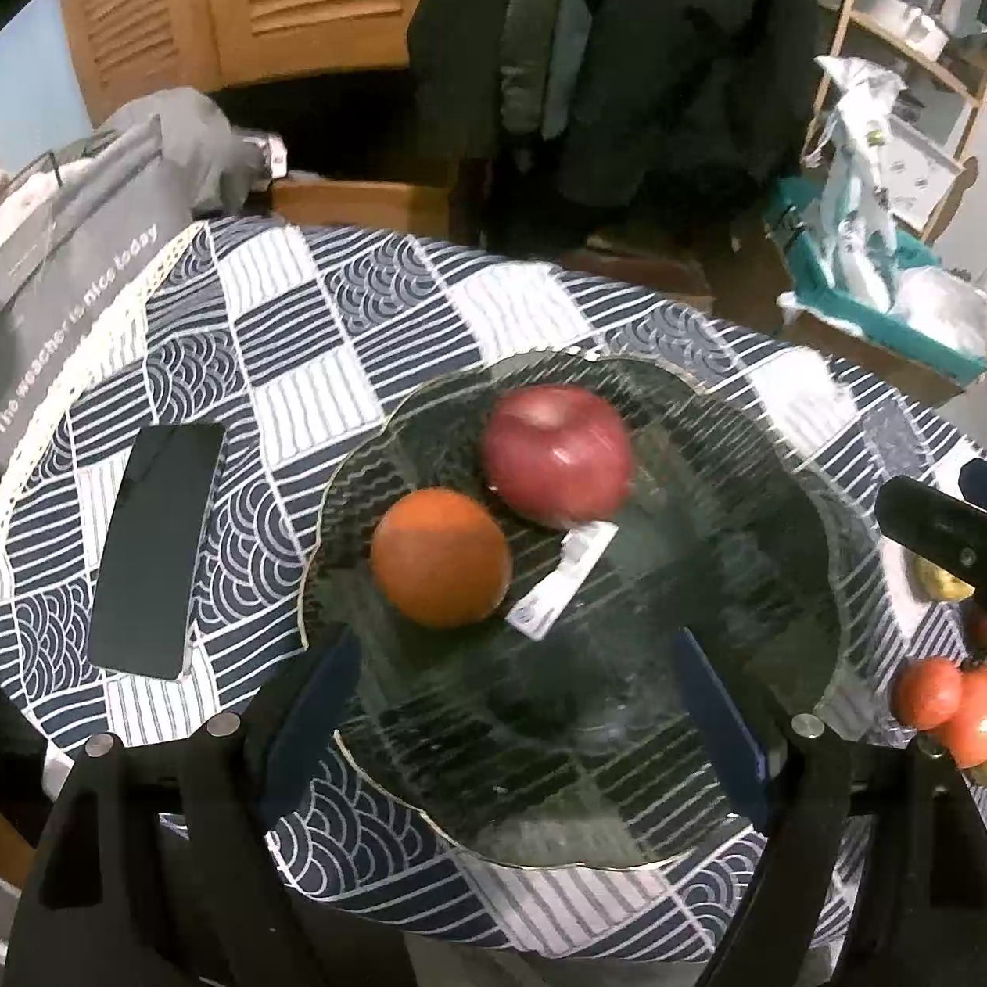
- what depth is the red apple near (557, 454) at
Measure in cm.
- 20.5cm
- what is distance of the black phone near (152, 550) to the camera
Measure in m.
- 0.216m
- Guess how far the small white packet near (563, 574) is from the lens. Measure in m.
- 0.243m
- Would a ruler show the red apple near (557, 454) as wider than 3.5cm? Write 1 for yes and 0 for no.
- 1
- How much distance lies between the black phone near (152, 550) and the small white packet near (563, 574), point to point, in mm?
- 233mm
